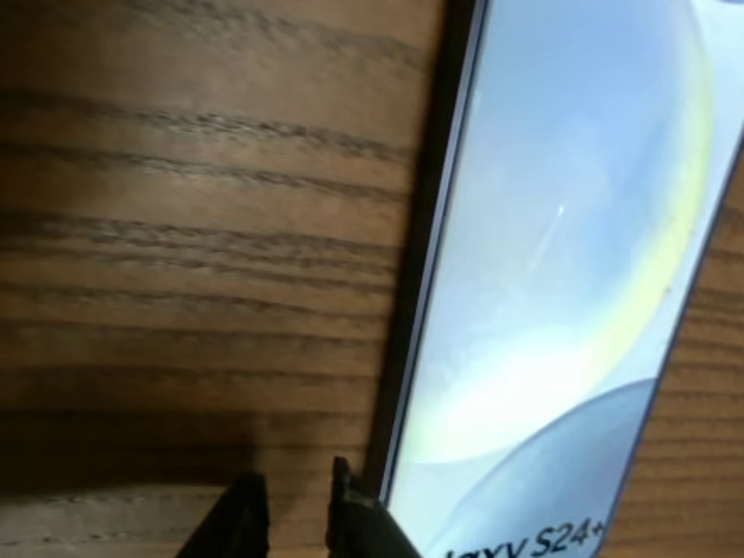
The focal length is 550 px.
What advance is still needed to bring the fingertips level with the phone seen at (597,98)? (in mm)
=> Approximately 31 millimetres
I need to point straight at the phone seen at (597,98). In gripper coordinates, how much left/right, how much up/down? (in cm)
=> Right 5.2 centimetres, up 6.3 centimetres
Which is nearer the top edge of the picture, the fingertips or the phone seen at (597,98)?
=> The phone seen at (597,98)
